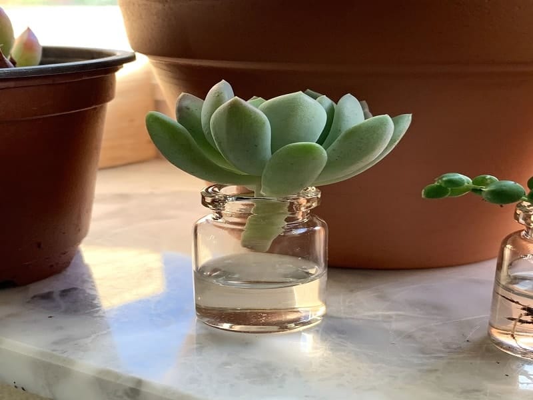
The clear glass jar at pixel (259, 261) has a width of 3.9 cm.
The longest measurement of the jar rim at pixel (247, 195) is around 3.4 cm.
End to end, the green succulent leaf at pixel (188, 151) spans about 3.5 cm.
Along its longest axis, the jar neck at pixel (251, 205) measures 3.4 cm.
